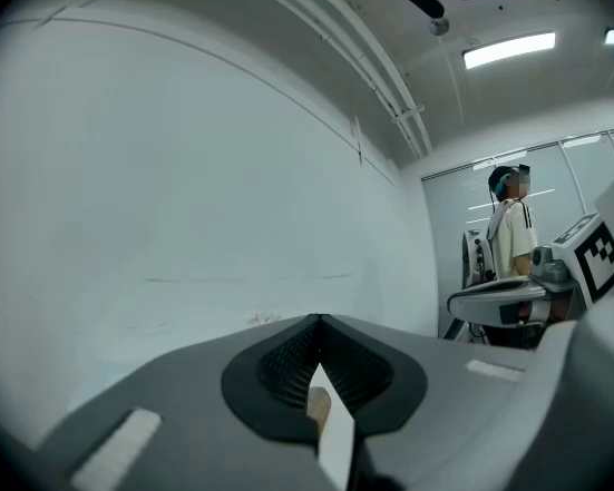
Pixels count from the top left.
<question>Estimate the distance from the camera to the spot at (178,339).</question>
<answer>0.39m</answer>
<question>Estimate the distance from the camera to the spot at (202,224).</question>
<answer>0.48m</answer>
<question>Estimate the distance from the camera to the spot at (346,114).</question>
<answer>1.28m</answer>
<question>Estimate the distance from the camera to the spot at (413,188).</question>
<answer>2.00m</answer>
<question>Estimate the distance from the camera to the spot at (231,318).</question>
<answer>0.51m</answer>
